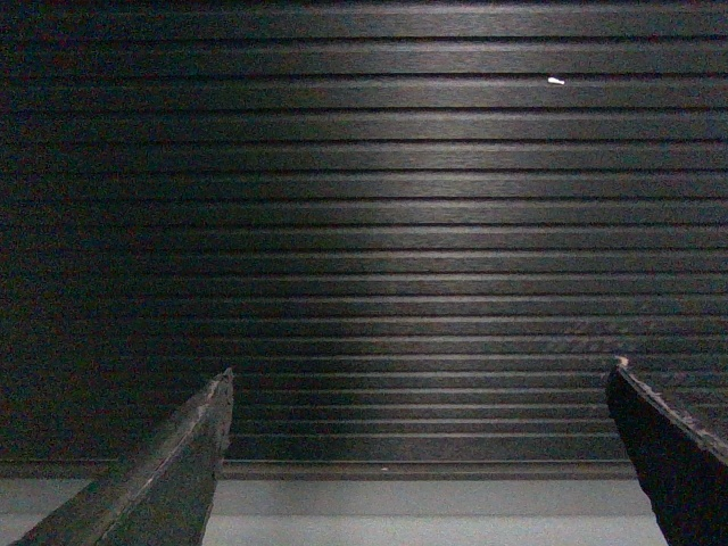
### Let me know the depth of point (654, 207). (Unit: cm)
Depth: 36.3 centimeters.

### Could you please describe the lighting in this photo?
Dim, with grainy shadows

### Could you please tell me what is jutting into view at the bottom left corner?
A dark gripper finger

### How far do you reckon the small white fleck at (555, 81) is from point (272, 130) in cm?
Roughly 20.4 centimeters.

### Between point (428, 402) and the small white fleck at (555, 81), which is nearer the lens?
The small white fleck at (555, 81) is the nearer one.

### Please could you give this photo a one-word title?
Slats

